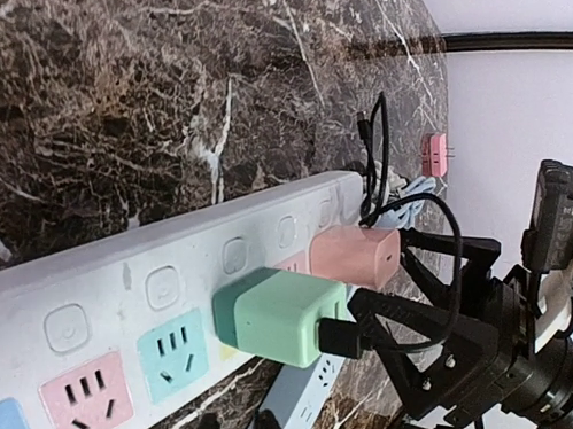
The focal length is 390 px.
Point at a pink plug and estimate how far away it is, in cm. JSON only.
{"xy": [355, 256], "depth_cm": 21.0}
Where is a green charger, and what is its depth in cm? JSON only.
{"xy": [268, 313], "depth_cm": 14.9}
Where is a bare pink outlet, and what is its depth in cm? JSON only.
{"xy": [86, 400], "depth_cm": 12.3}
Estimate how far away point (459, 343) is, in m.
0.157
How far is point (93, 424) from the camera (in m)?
0.125
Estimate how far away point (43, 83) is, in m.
0.132
